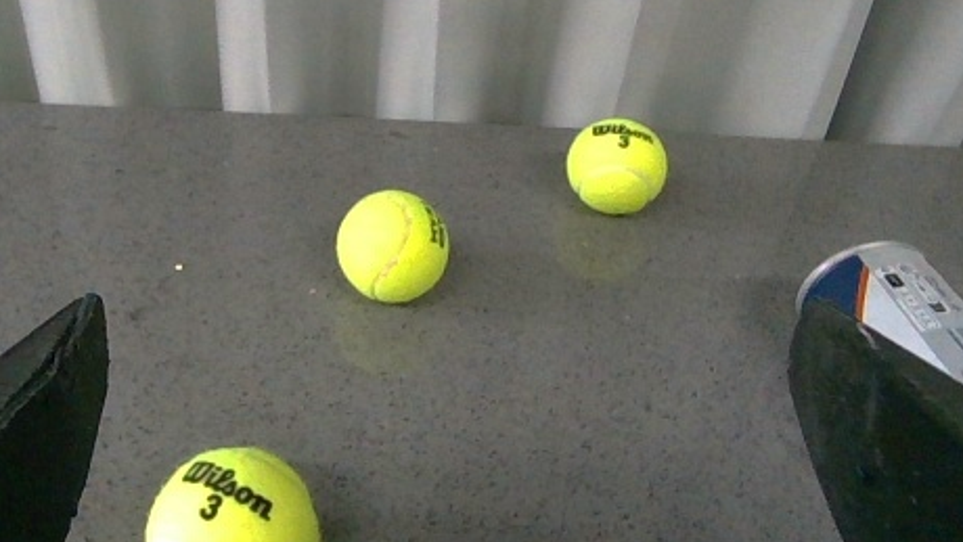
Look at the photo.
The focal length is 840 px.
Vertical fingertip aim correction toward the ball at (233, 526) (wrist cam): Down.
gripper approach offset of the ball at (233, 526): 12 cm.
the can at (884, 285) horizontal side vs hand: Right.
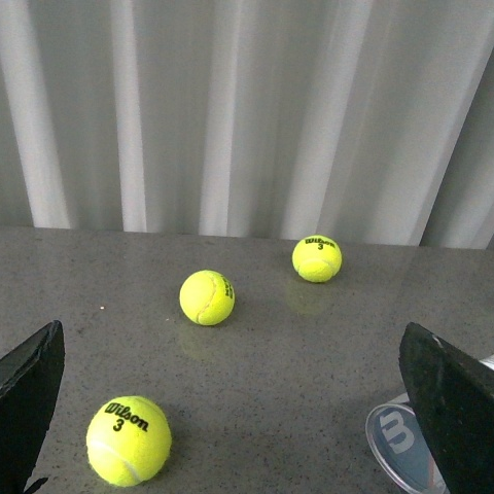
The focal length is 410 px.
Vertical fingertip aim correction toward the ball at (128, 436) (wrist cam): Down.
gripper approach offset of the ball at (128, 436): 12 cm.
the ball at (128, 436) horizontal side vs hand: Left.
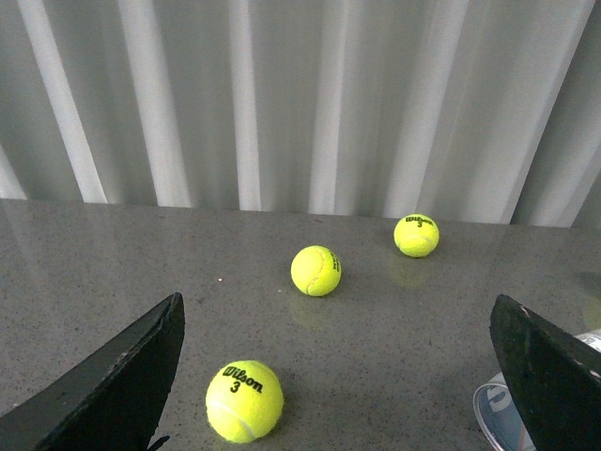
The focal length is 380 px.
Vertical fingertip aim correction toward the ball at (245, 396) (wrist cam): Down.
gripper approach offset of the ball at (245, 396): 12 cm.
the ball at (245, 396) horizontal side vs hand: Left.
